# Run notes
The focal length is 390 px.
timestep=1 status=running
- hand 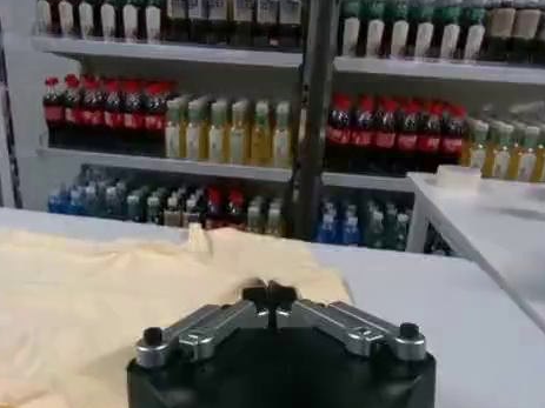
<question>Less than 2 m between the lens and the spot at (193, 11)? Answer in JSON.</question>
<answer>{"estimate": true}</answer>
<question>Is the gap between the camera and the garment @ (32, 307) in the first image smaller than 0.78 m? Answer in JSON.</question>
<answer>{"estimate": true}</answer>
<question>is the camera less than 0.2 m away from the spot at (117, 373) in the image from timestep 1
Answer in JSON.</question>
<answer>{"estimate": false}</answer>
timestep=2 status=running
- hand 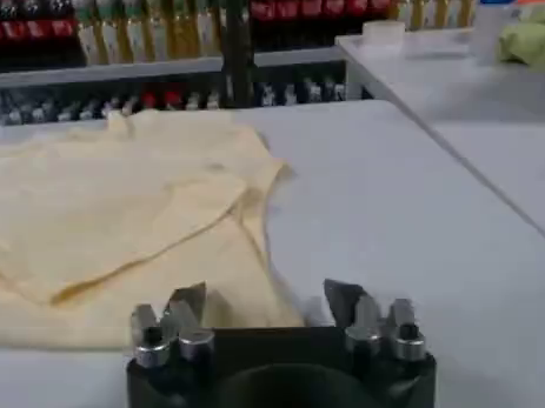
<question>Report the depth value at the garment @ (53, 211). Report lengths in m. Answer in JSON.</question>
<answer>{"estimate_m": 0.335}</answer>
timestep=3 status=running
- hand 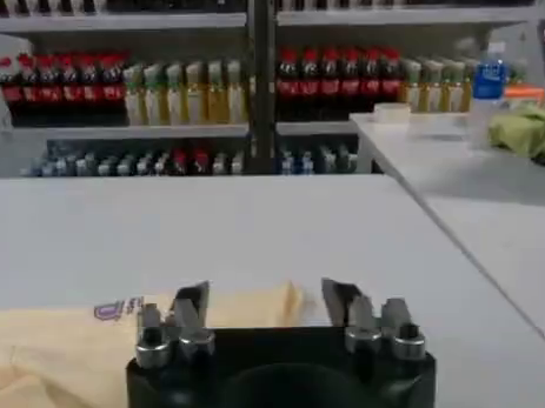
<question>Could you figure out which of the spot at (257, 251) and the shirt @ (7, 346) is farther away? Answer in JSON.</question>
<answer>{"estimate": "spot at (257, 251)"}</answer>
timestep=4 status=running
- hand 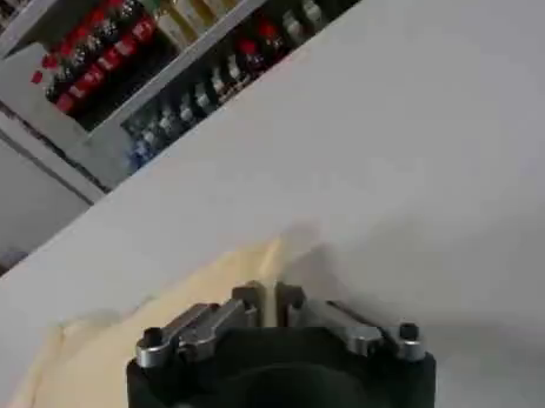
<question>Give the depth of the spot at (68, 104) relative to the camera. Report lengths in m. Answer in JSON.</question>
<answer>{"estimate_m": 1.232}</answer>
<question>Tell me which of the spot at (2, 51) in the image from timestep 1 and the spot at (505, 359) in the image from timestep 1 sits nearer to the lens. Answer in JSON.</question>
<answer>{"estimate": "spot at (505, 359) in the image from timestep 1"}</answer>
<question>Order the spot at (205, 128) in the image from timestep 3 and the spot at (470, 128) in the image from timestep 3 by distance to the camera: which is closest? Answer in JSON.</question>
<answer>{"estimate": "spot at (470, 128) in the image from timestep 3"}</answer>
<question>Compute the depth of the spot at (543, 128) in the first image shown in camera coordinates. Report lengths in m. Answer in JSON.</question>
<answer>{"estimate_m": 1.238}</answer>
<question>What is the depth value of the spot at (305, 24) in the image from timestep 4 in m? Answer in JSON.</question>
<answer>{"estimate_m": 1.195}</answer>
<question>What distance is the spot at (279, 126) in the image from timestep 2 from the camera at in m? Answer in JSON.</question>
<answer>{"estimate_m": 0.493}</answer>
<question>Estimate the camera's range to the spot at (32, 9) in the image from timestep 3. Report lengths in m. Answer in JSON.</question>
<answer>{"estimate_m": 1.264}</answer>
